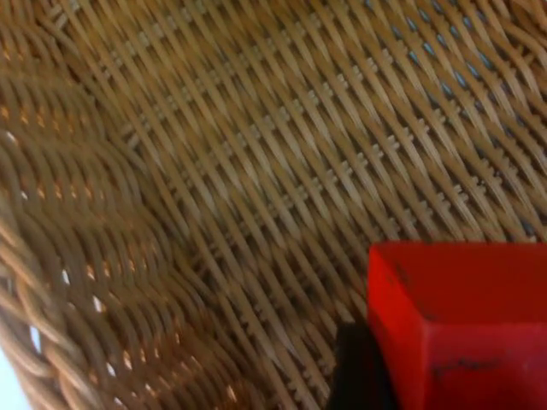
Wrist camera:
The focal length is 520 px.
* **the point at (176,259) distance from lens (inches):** 6.2
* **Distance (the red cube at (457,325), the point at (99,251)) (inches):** 3.7
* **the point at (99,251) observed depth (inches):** 5.3
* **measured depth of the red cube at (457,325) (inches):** 3.0
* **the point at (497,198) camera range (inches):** 6.1
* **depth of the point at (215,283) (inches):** 6.2
